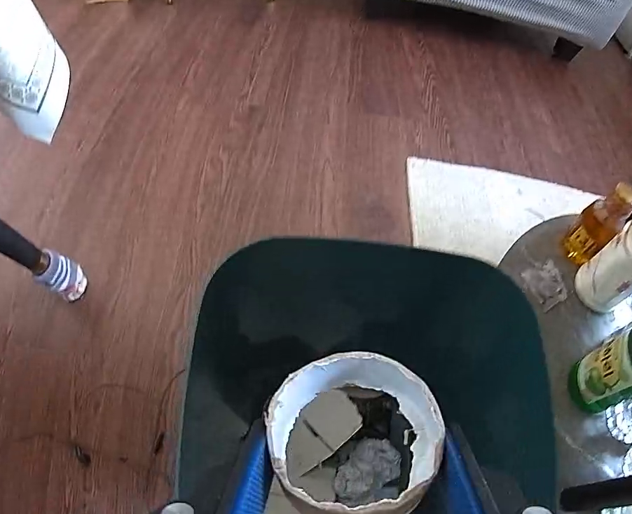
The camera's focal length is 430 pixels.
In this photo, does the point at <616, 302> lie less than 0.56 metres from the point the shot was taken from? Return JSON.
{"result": true}
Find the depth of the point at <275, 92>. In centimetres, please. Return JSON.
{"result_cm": 80.6}
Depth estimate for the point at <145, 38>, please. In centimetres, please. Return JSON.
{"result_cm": 93.2}
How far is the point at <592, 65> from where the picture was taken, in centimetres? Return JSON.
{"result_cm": 105.2}
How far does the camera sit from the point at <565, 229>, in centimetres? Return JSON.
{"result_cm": 49.3}
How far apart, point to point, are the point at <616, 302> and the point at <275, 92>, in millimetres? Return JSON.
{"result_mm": 692}
